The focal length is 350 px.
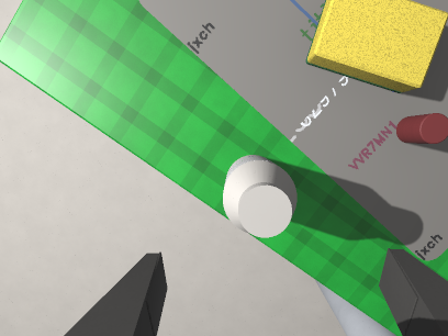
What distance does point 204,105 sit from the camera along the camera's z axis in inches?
12.97

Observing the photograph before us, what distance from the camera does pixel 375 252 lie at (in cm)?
33.5

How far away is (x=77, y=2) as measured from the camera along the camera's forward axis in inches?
12.83

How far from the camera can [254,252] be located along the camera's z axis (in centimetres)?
112.0

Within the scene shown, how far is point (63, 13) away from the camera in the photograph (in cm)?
32.7

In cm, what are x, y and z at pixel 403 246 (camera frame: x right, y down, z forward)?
(17.6, 7.7, 33.4)

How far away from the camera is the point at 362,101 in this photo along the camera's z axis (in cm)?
32.4

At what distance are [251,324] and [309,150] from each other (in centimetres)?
97.6

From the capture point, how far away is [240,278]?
44.41 inches

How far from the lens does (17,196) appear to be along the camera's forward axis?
113.0 centimetres

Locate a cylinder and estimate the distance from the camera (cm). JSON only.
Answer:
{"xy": [424, 128], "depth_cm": 28.2}

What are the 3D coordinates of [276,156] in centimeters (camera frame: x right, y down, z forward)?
(5.0, -1.0, 33.1)

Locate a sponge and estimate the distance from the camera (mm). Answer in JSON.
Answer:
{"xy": [375, 36], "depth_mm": 283}

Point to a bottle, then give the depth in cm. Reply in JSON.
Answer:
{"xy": [260, 199], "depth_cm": 19.4}
